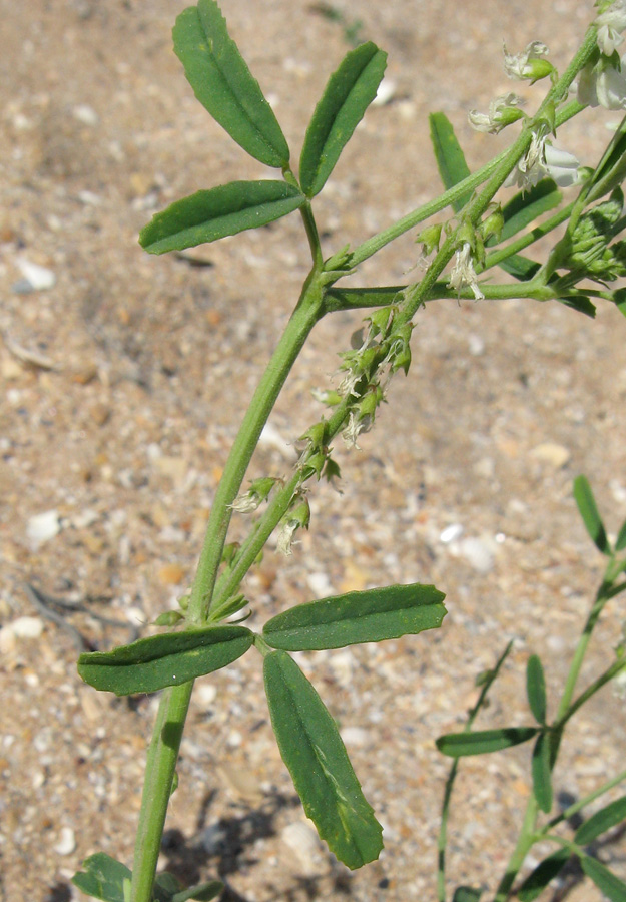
the white flower near (544, 165) distance from the main stem near (250, 442) (cm): 3.7
the thin stem near (443, 198) distance from the green leaf near (321, 764) (cm): 5.3
the green leaf near (321, 764) len (cm): 2.1
the main stem near (250, 442) camera depth (cm): 12.7
lens-to-white flower near (544, 165) distance (cm): 11.4
the thin stem near (443, 198) distance from lens (cm): 12.0
